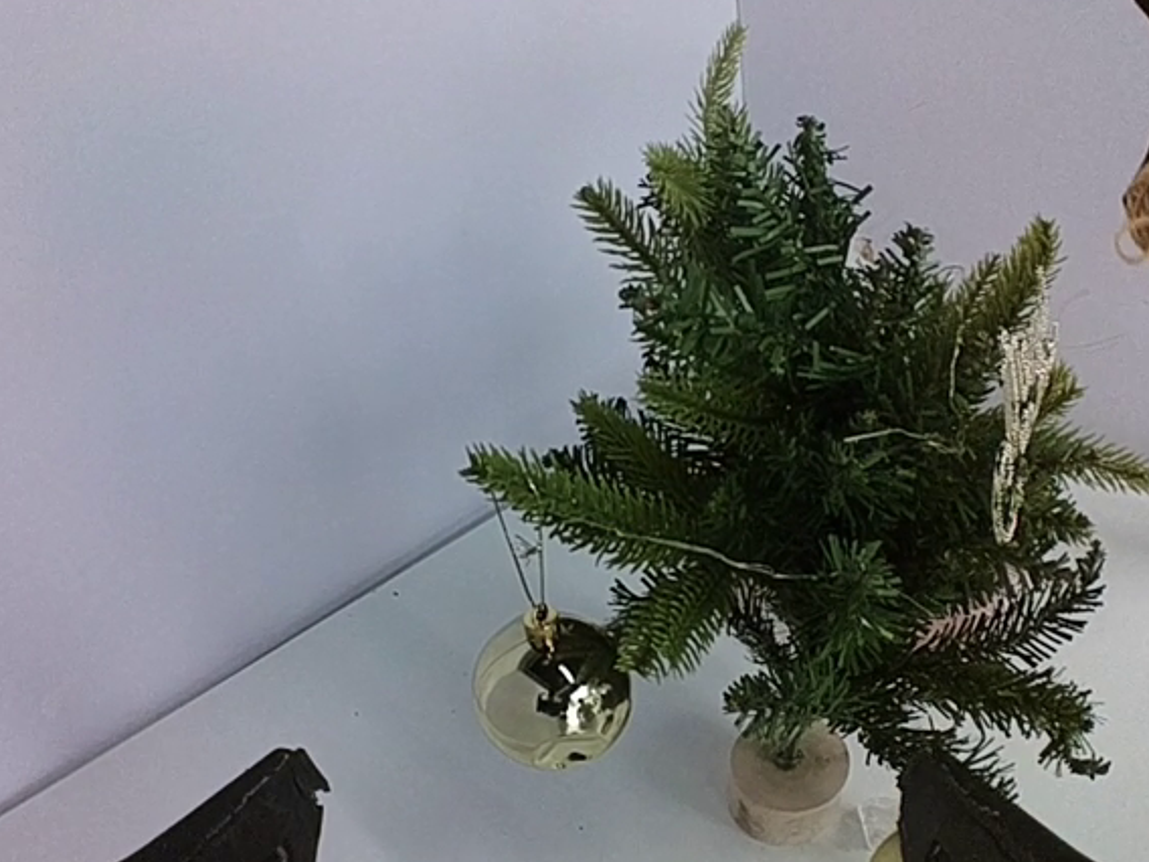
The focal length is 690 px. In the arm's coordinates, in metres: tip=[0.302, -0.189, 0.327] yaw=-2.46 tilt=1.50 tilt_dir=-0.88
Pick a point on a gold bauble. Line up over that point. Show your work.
Gold bauble: pixel (549, 688)
Going straight down, the gripper lands: below the picture
Gap right in the picture ≈ -0.029 m
Gap up in the picture ≈ 0.097 m
Picture right, in the arm's axes = (cos(yaw), sin(yaw)) = (cos(-2.46), sin(-2.46)) = (-0.777, -0.630)
Picture up, in the arm's axes = (-sin(yaw), cos(yaw)) = (0.630, -0.777)
Move = gap right × picture right + gap up × picture up = -0.029 × (-0.777, -0.630) + 0.097 × (0.630, -0.777) = (0.084, -0.057) m
New position = tip + move = (0.302, -0.189) + (0.084, -0.057) = (0.386, -0.246) m
Distance to move = √(0.084² + (-0.057)²) = 0.102 m
Lined up before the move (within 0.02 m)? 0.102 ≥ 0.02, so no
